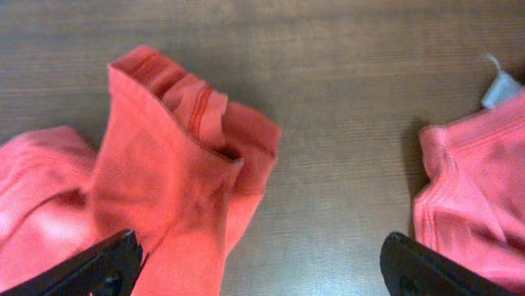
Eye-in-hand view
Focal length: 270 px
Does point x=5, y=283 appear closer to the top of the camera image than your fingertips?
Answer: no
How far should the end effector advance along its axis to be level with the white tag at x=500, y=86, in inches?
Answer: 4.8 inches
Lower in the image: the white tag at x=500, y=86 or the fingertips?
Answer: the fingertips
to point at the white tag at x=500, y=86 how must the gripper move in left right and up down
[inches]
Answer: right 6.9 inches and up 1.2 inches
